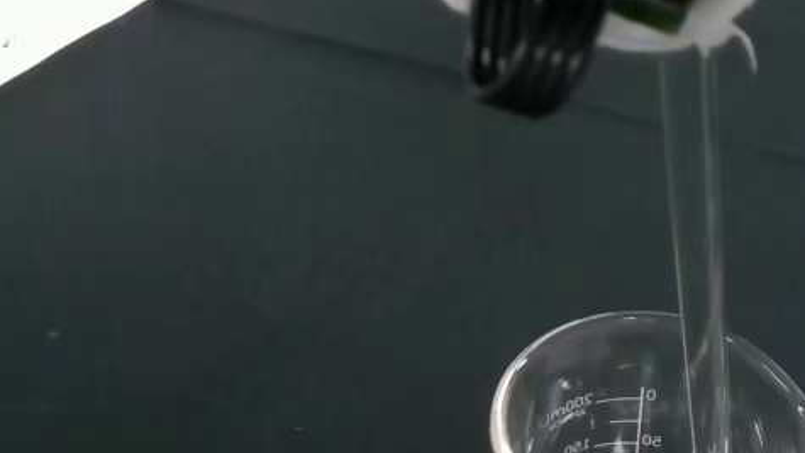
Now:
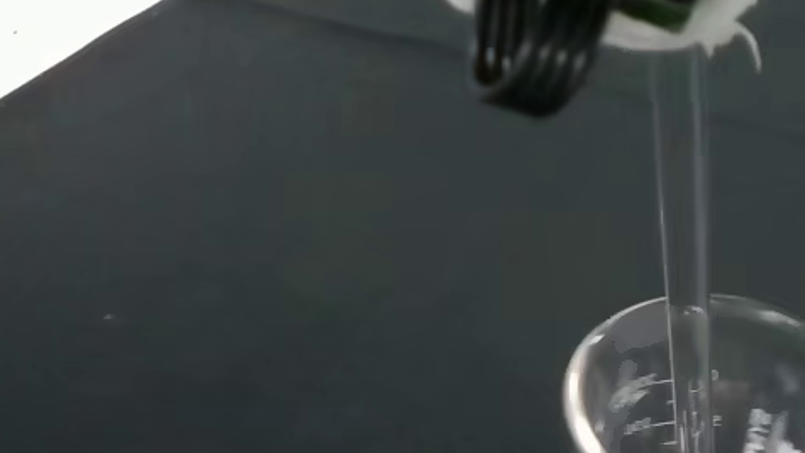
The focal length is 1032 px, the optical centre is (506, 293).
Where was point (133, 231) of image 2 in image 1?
[85, 244]
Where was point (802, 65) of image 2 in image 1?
[772, 79]
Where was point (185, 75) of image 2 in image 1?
[148, 86]
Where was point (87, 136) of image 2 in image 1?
[45, 147]
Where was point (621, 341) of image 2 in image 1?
[550, 362]
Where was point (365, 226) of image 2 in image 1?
[322, 239]
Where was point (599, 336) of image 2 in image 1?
[525, 359]
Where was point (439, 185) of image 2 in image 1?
[400, 198]
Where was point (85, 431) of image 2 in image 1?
[24, 449]
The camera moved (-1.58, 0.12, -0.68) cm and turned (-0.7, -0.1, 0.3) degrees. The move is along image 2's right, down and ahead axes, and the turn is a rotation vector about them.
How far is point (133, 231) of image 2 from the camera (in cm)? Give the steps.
Match in image 1: (85, 244)
Lens distortion: small
Corrected for the turn = (85, 244) rotated by (0.7, 0.1, -0.3) degrees = (87, 234)
Disparity in x = 87 - 133 = -46 px
Pixels from centre = 87 - 506 = -419 px
Depth = (focal length * move right - pixels from centre * move ahead) / disparity = (1032 * (-1.58) - (-419) * (-0.68)) / (-46) = (-1630.56 - 284.92) / (-46) = -1915.48 / (-46) = 41.6 cm
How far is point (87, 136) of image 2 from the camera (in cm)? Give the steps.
Match in image 1: (45, 147)
Lens distortion: small
Corrected for the turn = (45, 147) rotated by (0.7, 0.1, -0.3) degrees = (46, 137)
Disparity in x = 46 - 87 = -41 px
Pixels from centre = 46 - 506 = -460 px
Depth = (focal length * move right - pixels from centre * move ahead) / disparity = (1032 * (-1.58) - (-460) * (-0.68)) / (-41) = (-1630.56 - 312.8) / (-41) = -1943.36 / (-41) = 47.4 cm
